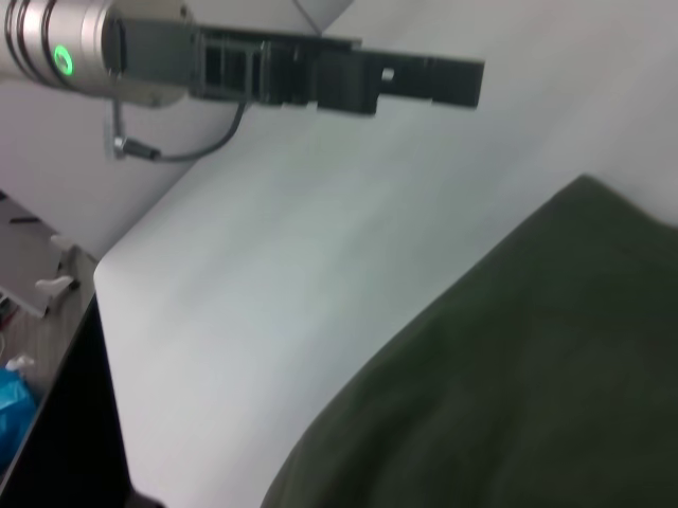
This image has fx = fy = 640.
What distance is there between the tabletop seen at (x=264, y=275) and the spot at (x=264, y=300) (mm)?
That's roughly 28mm.

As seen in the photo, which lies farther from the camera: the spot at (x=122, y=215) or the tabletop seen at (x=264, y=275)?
The more distant is the spot at (x=122, y=215).

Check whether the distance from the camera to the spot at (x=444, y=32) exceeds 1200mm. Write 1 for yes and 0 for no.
0

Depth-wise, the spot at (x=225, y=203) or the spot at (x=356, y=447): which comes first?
The closer one is the spot at (x=356, y=447).

